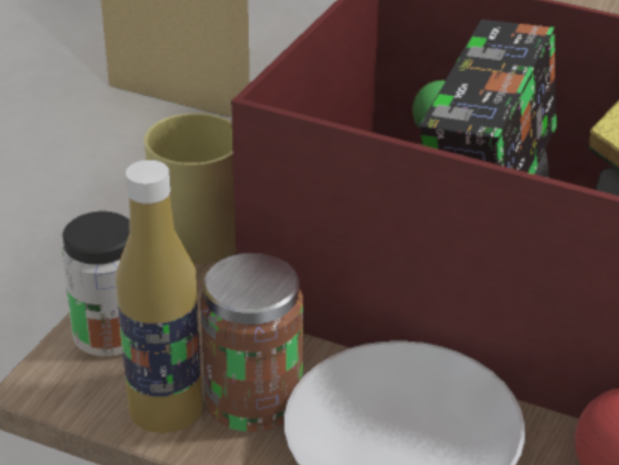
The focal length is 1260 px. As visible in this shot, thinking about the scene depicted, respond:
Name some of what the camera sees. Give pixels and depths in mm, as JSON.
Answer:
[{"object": "box", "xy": [498, 98], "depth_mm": 1008}, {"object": "jar", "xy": [95, 279], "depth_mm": 1039}, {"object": "bowl", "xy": [403, 428], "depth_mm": 1022}]

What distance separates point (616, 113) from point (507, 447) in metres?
0.306

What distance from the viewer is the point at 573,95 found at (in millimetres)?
1210

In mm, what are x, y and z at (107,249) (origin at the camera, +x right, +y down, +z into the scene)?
(-162, 14, 1029)

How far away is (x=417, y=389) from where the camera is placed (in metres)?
1.048

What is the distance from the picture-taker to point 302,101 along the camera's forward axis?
1134mm

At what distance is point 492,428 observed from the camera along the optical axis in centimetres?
100.3

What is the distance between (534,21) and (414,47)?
0.431 ft

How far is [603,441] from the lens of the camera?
3.055ft

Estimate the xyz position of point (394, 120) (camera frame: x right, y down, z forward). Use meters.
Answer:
(0.089, -0.117, 1.318)

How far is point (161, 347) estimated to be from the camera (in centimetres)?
96.9

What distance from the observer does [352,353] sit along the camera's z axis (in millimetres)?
1047

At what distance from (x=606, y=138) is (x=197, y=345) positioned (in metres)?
0.384

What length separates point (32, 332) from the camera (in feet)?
7.674
